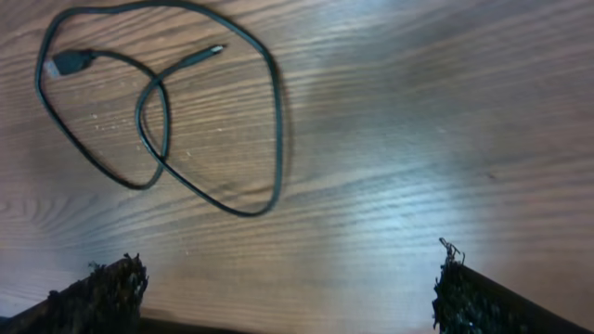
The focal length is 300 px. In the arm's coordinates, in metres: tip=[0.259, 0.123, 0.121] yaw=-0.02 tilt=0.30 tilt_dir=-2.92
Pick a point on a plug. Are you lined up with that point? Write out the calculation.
Plug: at (71, 60)
Going straight down, the gripper lands at: (350, 130)
Offset right in the picture ≈ -0.223 m
Offset up in the picture ≈ 0.036 m
Picture right, in the arm's axes = (cos(yaw), sin(yaw)) = (cos(-0.02), sin(-0.02)) = (1.000, -0.020)
Picture up, in the arm's axes = (-sin(yaw), cos(yaw)) = (0.020, 1.000)
Move = offset right × picture right + offset up × picture up = -0.223 × (1.000, -0.020) + 0.036 × (0.020, 1.000) = (-0.222, 0.040) m
Goal = tip + move = (0.259, 0.123) + (-0.222, 0.040) = (0.037, 0.163) m
Length of the move = √((-0.222)² + 0.040²) = 0.226 m
Lined up (within 0.02 m)? 0.226 ≥ 0.02, so no
